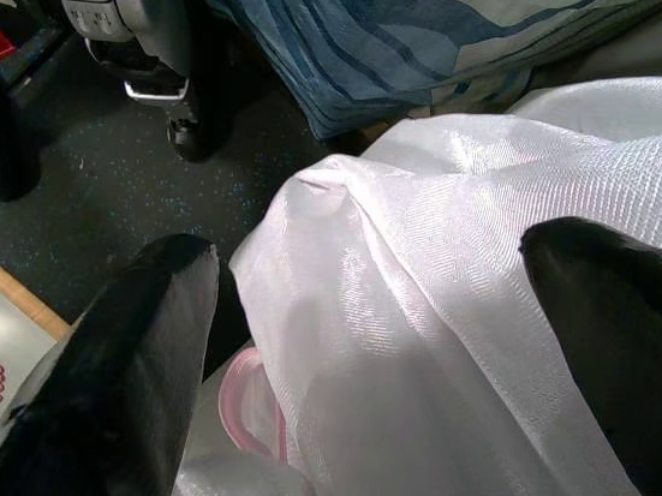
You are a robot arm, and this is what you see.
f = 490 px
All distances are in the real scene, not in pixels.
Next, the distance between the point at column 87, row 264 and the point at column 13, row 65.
12.3 inches
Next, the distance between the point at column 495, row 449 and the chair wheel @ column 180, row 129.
24.5 inches
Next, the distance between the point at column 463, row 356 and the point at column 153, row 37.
15.2 inches
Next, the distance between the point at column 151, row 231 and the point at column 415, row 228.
26.0 inches
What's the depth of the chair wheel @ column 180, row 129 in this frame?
25.7 inches
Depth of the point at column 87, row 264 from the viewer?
30.8 inches
